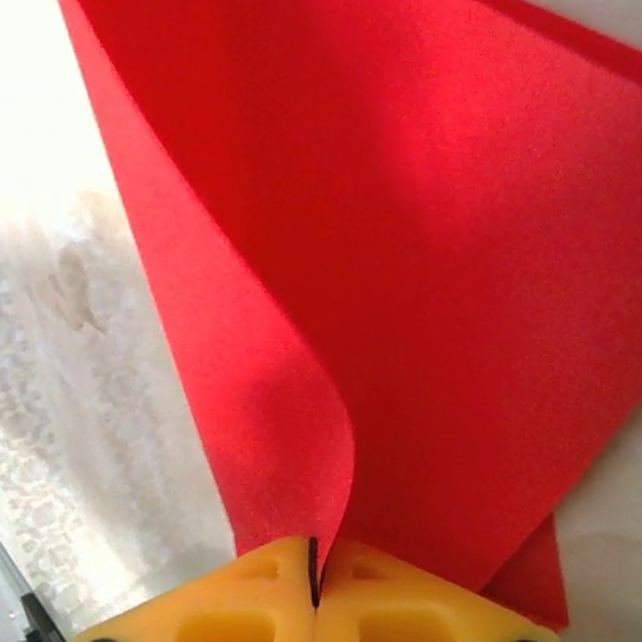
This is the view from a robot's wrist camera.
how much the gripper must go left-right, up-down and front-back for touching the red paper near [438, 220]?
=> Travel 0.5 inches to the right, 2.1 inches up and 0.0 inches forward.
